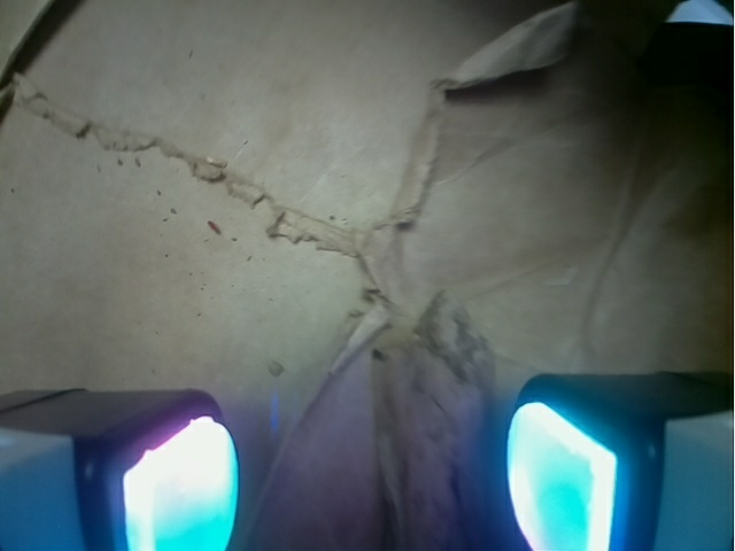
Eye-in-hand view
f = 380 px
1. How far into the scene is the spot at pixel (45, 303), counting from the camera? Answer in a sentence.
Its depth is about 8.7 centimetres.
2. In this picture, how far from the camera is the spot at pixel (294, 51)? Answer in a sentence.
I'd say 9.3 centimetres.
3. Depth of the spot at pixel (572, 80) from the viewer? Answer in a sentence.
It's 8.9 centimetres away.
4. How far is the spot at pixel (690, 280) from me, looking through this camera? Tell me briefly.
Roughly 8.7 centimetres from the viewpoint.
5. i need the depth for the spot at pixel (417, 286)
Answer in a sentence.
I'd say 9.1 centimetres.
